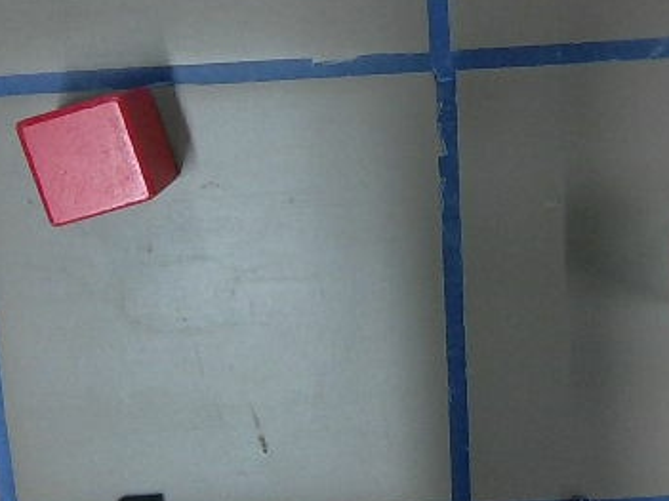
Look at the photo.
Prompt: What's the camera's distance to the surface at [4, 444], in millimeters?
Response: Roughly 509 millimeters

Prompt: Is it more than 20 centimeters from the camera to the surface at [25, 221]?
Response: Yes

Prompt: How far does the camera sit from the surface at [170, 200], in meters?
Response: Roughly 0.462 meters

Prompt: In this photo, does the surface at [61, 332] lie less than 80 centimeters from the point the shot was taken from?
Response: Yes

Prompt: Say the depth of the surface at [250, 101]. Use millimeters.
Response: Roughly 444 millimeters

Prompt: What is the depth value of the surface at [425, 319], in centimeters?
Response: Roughly 47.4 centimeters

